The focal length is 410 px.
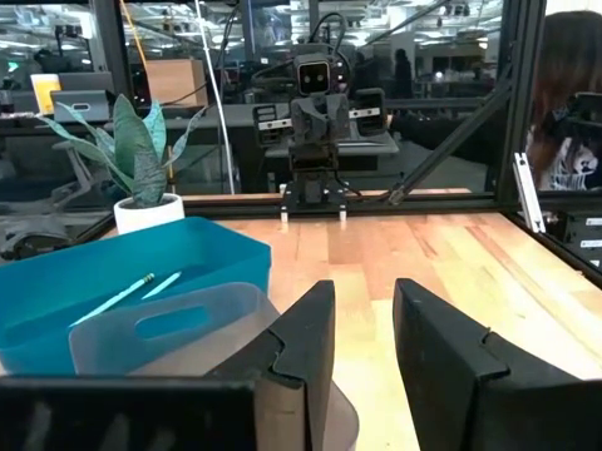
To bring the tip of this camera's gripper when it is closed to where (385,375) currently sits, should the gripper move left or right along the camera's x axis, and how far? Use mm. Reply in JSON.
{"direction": "right", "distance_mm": 57}

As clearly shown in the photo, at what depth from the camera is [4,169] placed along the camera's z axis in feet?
9.911

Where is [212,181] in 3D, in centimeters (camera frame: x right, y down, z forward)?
(-24.4, -12.4, 115.3)

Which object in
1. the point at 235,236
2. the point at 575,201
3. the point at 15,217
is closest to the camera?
the point at 235,236

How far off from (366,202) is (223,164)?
1.654ft

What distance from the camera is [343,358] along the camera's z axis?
37.5 cm

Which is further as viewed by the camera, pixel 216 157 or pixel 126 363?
pixel 216 157

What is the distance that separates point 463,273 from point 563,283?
0.395ft

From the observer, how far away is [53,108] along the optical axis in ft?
6.220

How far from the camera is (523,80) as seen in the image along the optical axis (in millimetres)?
653

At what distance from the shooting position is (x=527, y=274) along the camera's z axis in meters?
0.508

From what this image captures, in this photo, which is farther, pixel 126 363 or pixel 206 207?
pixel 206 207

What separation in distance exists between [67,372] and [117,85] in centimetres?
98.7

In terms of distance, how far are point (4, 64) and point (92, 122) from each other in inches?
69.51

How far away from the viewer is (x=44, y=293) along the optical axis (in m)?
0.472

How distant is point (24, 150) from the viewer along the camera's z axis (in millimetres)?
2963

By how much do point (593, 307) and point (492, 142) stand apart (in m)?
0.398

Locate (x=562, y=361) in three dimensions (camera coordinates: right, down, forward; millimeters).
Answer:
(237, 123, 349)

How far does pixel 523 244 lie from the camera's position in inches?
23.67

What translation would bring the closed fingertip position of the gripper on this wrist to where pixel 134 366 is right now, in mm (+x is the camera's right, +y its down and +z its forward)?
(-154, 97, 235)

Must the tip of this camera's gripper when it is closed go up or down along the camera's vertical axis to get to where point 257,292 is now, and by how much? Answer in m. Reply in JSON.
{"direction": "down", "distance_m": 0.036}

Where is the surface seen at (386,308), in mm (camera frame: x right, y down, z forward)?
(97, 94, 451)

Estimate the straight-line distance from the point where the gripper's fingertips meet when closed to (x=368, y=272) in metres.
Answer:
0.438

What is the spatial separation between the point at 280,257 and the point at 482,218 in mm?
385

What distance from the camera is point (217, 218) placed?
0.775 m

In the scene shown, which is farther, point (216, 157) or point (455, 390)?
point (216, 157)

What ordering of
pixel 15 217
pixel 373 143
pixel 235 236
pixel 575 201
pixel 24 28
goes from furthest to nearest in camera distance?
pixel 15 217 > pixel 24 28 > pixel 373 143 > pixel 575 201 > pixel 235 236
